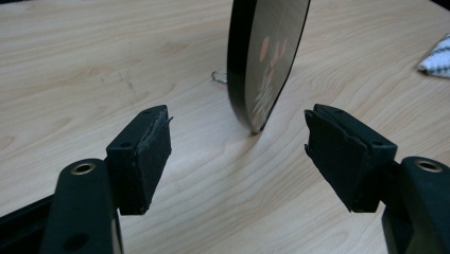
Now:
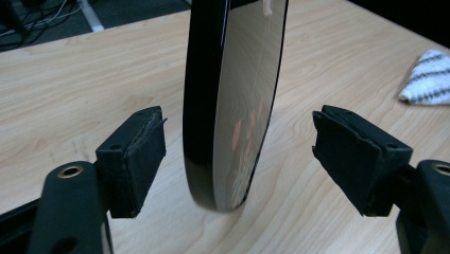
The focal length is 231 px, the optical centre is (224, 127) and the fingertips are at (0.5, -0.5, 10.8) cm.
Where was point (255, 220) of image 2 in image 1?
[268, 148]
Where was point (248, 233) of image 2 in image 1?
[262, 156]
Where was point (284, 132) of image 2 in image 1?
[302, 85]
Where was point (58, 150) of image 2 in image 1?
[108, 78]
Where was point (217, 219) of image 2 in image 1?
[235, 143]
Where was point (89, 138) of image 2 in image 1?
[132, 71]
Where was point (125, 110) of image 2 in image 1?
[162, 53]
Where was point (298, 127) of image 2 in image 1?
[315, 82]
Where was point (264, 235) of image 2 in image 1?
[275, 159]
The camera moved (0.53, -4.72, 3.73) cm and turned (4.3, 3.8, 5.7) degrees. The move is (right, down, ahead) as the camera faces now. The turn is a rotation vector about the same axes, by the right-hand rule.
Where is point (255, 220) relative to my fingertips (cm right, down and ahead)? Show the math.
In image 1: (268, 148)
Lens distortion: small
Without the rotation = (268, 148) rotated by (-4.3, -3.8, -5.7) degrees = (255, 162)
Parallax in y = 162 − 220 = -58 px
Pixels from centre = 162 − 127 = 35 px
Depth = (focal length × move down − pixels from centre × move ahead) / parallax = (231 × (-4.72) − 35 × 3.73) / (-58) = (-1090.32 − 130.55) / (-58) = -1220.87 / (-58) = 21.0 cm
Right of the camera = (x − centre x) × depth / focal length = (255 − 224) × 21.0 / 231 = 2.8 cm
Down from the camera = (y − centre y) × depth / focal length = (220 − 127) × 21.0 / 231 = 8.5 cm
Offset = (right, down, depth) − fingertips = (2.8, 8.5, 21.0) − (0.5, -0.5, 10.8) = (2.3, 9.0, 10.2) cm
Would the fingertips close on that exact spot? no
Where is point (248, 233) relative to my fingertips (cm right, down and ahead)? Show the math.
In image 1: (262, 156)
Lens distortion: small
Without the rotation = (262, 156) rotated by (-4.3, -3.8, -5.7) degrees = (250, 170)
Parallax in y = 170 − 233 = -63 px
Pixels from centre = 170 − 127 = 43 px
Depth = (focal length × move down − pixels from centre × move ahead) / parallax = (231 × (-4.72) − 43 × 3.73) / (-63) = (-1090.32 − 160.39) / (-63) = -1250.71 / (-63) = 19.9 cm
Right of the camera = (x − centre x) × depth / focal length = (248 − 224) × 19.9 / 231 = 2.1 cm
Down from the camera = (y − centre y) × depth / focal length = (233 − 127) × 19.9 / 231 = 9.1 cm
Offset = (right, down, depth) − fingertips = (2.1, 9.1, 19.9) − (0.5, -0.5, 10.8) = (1.6, 9.6, 9.1) cm
Would the fingertips close on that exact spot? no
